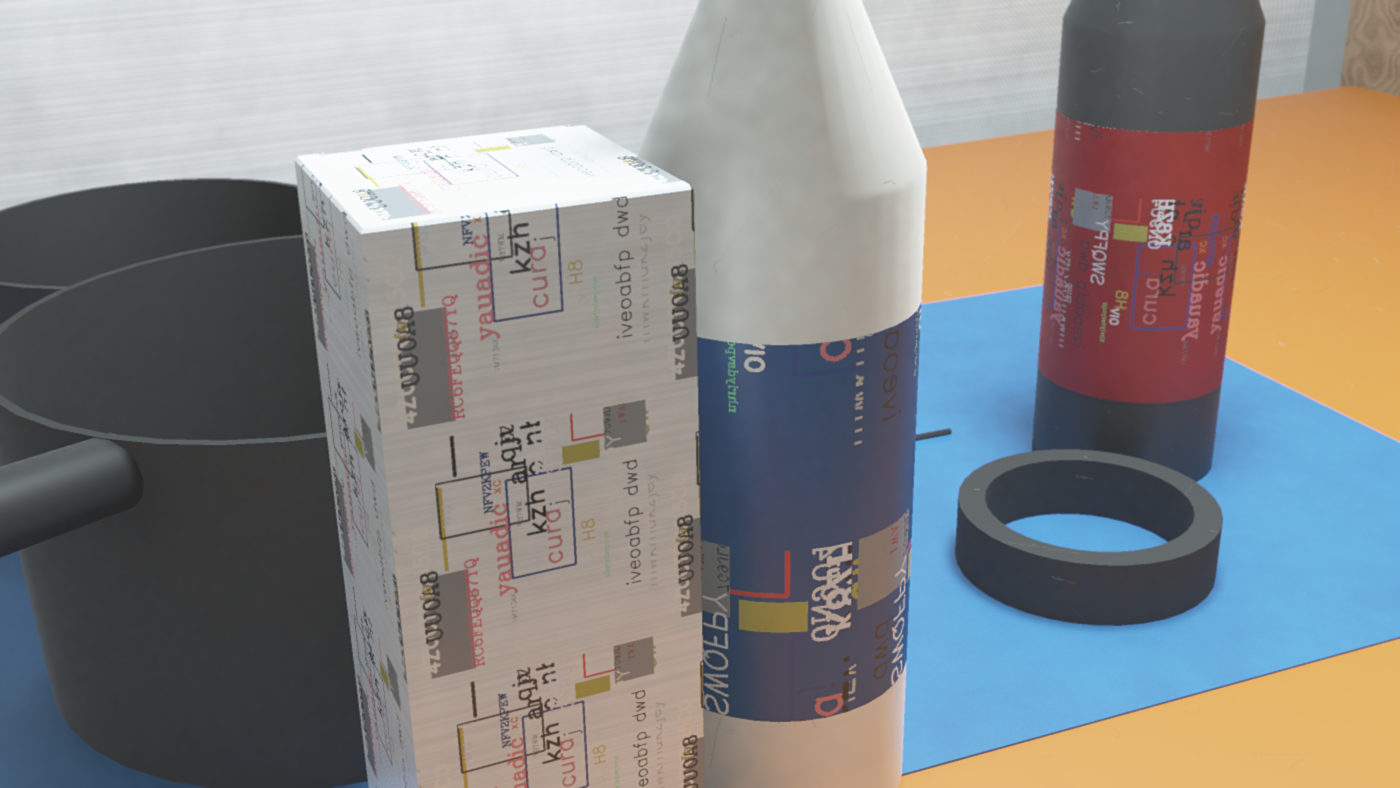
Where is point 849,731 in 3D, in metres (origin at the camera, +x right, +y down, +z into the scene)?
(0.041, 0.094, 0.430)

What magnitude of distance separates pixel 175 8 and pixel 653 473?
754mm

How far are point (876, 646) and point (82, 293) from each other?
310mm

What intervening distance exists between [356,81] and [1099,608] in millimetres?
695

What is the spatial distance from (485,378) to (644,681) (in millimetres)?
92

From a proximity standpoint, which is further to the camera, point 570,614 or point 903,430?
point 903,430

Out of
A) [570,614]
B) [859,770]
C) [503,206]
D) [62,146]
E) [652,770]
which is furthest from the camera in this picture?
[62,146]

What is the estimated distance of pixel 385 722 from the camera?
38.6 centimetres

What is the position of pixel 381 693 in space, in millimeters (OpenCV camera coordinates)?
(-79, 74, 384)

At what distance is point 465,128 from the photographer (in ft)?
3.603

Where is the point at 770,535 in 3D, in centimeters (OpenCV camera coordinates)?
(1.8, 3.7, 40.1)

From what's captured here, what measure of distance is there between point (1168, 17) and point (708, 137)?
27.0 cm

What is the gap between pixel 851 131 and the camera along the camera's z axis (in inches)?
14.63

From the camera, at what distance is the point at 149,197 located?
75.8cm

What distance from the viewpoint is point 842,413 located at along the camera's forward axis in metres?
0.391

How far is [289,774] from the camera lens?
1.514 feet

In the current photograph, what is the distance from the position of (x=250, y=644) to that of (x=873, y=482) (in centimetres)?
18.4

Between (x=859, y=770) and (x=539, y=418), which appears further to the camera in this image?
(x=859, y=770)

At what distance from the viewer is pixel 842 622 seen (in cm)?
41.5

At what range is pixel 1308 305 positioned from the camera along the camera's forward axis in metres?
0.849

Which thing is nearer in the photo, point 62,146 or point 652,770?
point 652,770

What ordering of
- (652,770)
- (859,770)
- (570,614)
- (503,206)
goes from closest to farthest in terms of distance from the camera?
(503,206) → (570,614) → (652,770) → (859,770)

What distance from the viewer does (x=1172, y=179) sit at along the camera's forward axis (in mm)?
588
